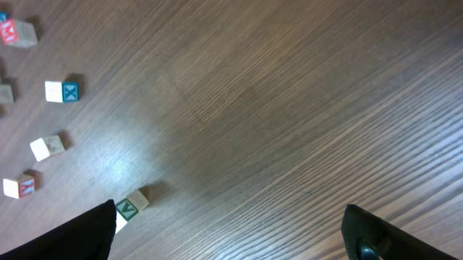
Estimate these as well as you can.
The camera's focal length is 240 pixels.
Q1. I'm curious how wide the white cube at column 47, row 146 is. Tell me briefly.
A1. About 2.9 cm.

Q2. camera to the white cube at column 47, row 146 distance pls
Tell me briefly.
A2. It's 37.3 cm away.

